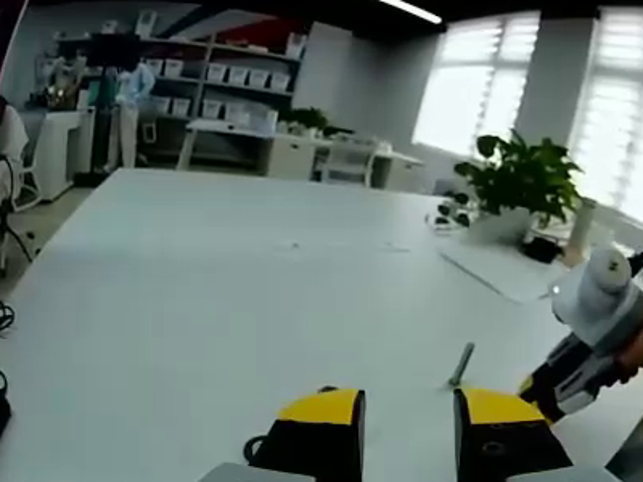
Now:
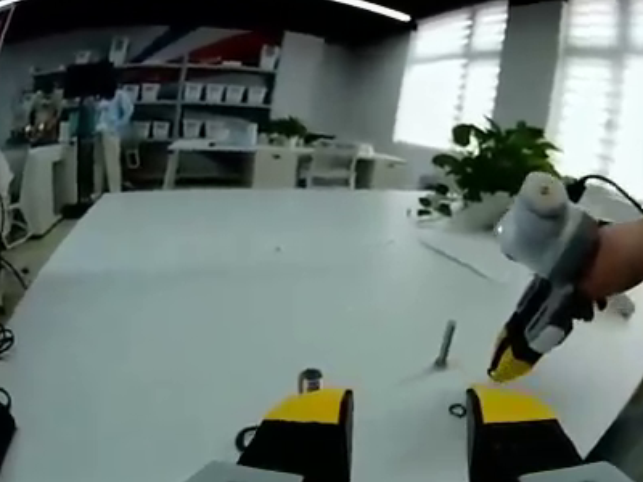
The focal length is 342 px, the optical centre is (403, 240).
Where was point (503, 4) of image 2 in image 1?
[535, 15]
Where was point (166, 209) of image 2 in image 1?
[181, 191]
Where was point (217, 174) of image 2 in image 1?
[233, 157]
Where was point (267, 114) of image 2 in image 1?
[289, 103]
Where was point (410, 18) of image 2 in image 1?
[441, 20]
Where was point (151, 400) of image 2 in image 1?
[156, 398]
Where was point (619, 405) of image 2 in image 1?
[622, 438]
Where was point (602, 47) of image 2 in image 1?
[630, 69]
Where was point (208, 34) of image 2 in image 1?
[236, 16]
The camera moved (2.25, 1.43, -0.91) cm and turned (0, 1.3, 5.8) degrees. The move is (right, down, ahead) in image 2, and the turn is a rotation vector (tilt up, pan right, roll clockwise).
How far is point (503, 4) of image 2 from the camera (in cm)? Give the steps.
Same point in image 1: (535, 15)
Lens distortion: too large to triangulate
Estimated depth: about 294.1 cm
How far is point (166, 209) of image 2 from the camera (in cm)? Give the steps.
Same point in image 1: (181, 191)
Lens distortion: too large to triangulate
Estimated depth: about 74.9 cm
